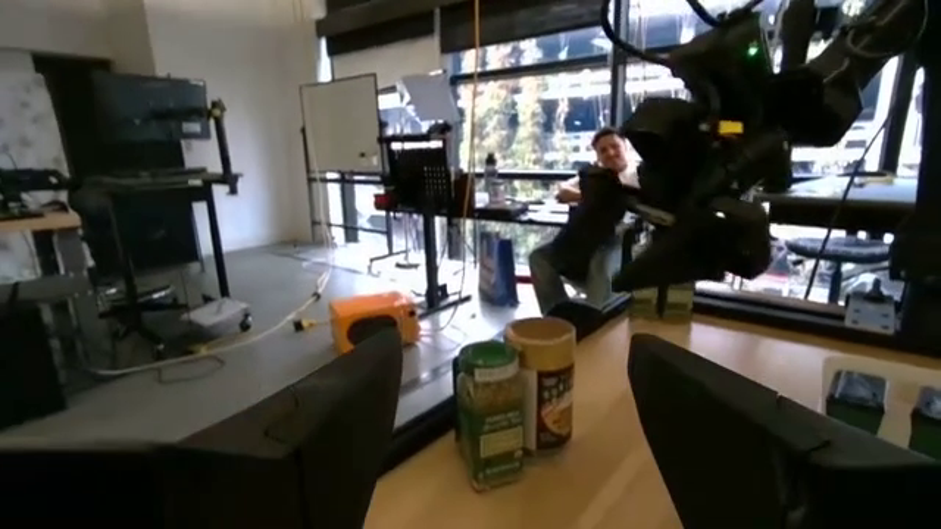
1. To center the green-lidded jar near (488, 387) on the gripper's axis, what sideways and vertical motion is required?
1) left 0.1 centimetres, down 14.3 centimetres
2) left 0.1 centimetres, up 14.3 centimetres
1)
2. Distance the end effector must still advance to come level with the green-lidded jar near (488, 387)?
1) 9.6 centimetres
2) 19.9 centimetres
2)
